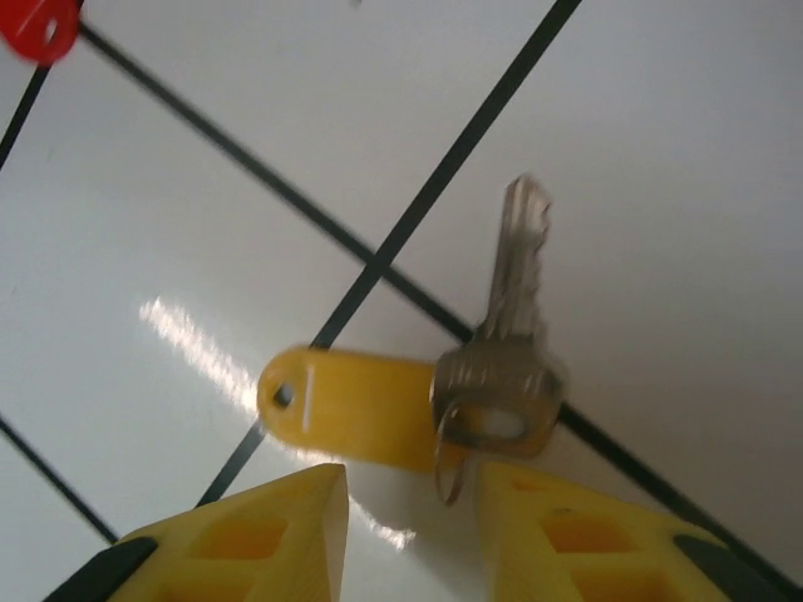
Query: Current distance from fingertips to the keys @ (497, 378) in centimetres? Round it.
Result: The keys @ (497, 378) are 3 cm away.
Query: How far forward is the red tag @ (31, 25), measured from the fingertips along where the gripper points in centimetres? Round it.
Result: I'd say 7 cm.
Query: Is the smooth oblong yellow tag @ (358, 410) still farther away than 2.7 cm along the line the tool tip is pointing?
Result: no
Query: In the tool frame, what is the left/right and up/down move toward the smooth oblong yellow tag @ (358, 410) in centimetres? Round it.
Result: 1 cm left and 1 cm up should do it.
Query: I'd like to know the vertical offset, gripper frame, from my fingers' line to the red tag @ (31, 25). In centimetres, please. Round it.
Result: Shift 8 cm up to line up.
